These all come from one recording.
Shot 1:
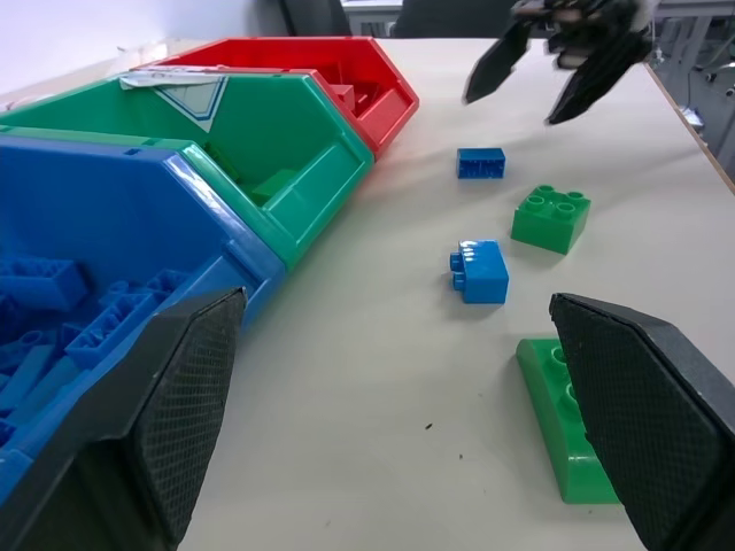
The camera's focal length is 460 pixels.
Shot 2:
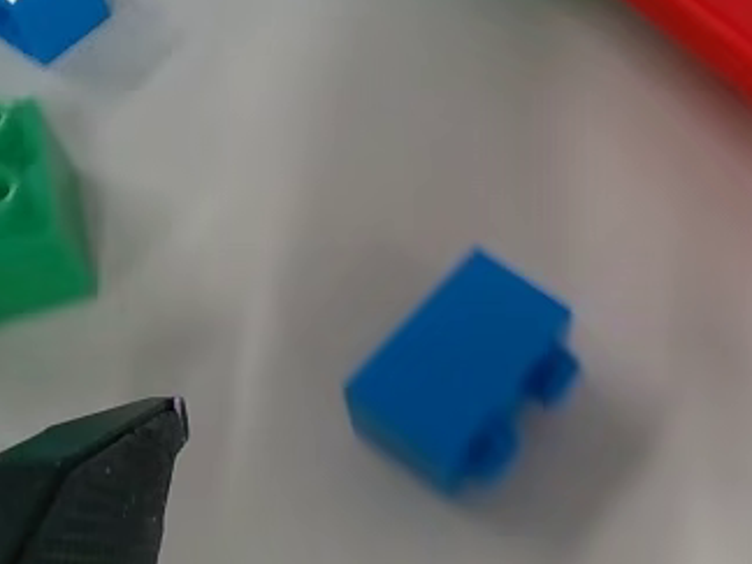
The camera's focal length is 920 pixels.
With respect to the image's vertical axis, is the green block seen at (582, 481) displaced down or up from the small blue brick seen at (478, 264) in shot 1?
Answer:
Down
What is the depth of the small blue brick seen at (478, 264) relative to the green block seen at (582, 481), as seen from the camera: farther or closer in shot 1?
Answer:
Farther
